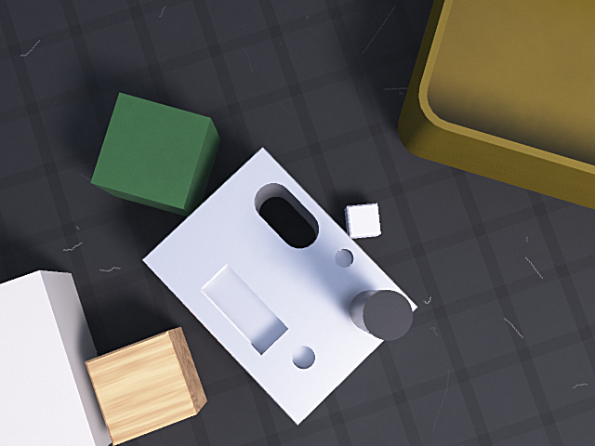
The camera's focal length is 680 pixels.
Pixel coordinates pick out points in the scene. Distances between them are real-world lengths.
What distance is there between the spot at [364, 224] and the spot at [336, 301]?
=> about 5.9 cm
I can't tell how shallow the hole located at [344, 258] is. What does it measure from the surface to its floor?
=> about 1.0 cm
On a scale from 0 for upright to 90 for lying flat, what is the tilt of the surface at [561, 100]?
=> about 90°
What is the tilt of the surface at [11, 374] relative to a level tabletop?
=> about 0°
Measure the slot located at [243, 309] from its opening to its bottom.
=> about 1.1 cm
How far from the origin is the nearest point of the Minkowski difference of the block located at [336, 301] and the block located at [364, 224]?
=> about 0.4 cm
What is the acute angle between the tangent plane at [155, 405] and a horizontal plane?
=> about 0°
